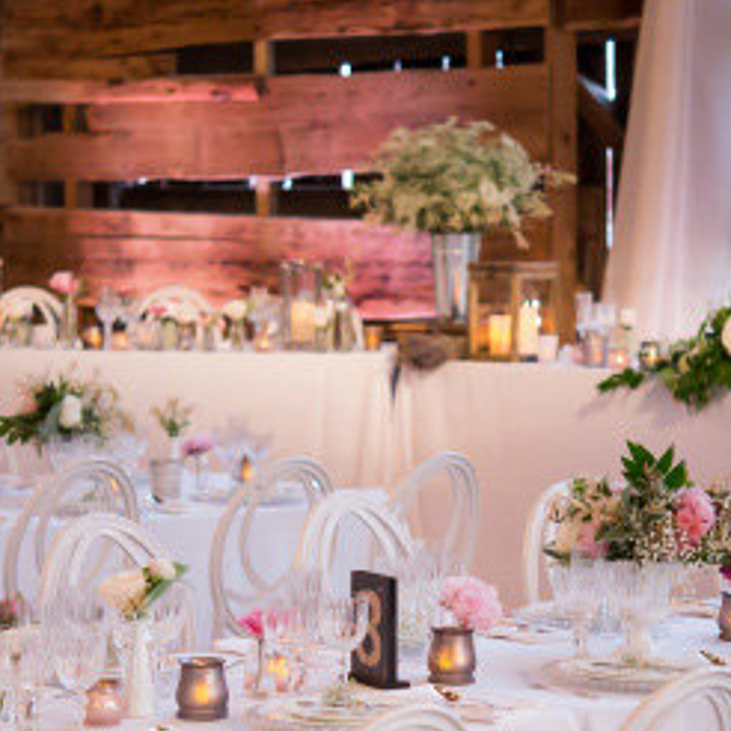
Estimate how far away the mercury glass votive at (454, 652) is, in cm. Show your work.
Endpoints: (452, 625), (452, 687)
Real size ≈ 11.4 cm
Apparent size = 687 - 625 = 62 px
Focal length ≈ 2390 px
Depth = focal length · real size / apparent size = 2390 · 11.4 / 62 = 439.5 cm
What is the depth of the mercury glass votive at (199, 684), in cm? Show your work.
Endpoints: (202, 655), (202, 721)
Real size ≈ 11.3 cm
Apparent size = 721 - 655 = 66 px
Depth = focal length · real size / apparent size = 2390 · 11.3 / 66 = 409.2 cm
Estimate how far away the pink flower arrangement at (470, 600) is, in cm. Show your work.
Endpoints: (437, 604), (501, 604)
Real size ≈ 12.3 cm
Apparent size = 501 - 437 = 64 px
Depth = focal length · real size / apparent size = 2390 · 12.3 / 64 = 459.3 cm
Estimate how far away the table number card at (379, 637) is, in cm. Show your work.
Endpoints: (378, 572), (378, 689)
Real size ≈ 21.2 cm
Apparent size = 689 - 572 = 117 px
Depth = focal length · real size / apparent size = 2390 · 21.2 / 117 = 433.1 cm
